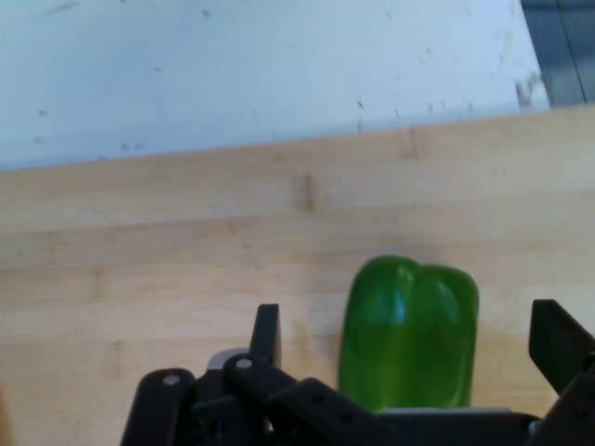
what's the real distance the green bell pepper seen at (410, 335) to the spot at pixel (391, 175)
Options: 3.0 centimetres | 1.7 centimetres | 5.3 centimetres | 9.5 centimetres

9.5 centimetres

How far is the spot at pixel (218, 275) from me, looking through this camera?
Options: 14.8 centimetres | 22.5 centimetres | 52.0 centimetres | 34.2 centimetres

34.2 centimetres

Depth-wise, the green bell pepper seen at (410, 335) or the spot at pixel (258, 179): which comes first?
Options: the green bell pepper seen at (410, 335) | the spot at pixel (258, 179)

the green bell pepper seen at (410, 335)

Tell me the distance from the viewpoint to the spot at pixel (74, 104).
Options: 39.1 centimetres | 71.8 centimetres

39.1 centimetres

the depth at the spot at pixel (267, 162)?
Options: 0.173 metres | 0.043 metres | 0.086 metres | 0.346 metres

0.346 metres

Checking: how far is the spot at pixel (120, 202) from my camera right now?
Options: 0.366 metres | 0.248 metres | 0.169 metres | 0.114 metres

0.366 metres

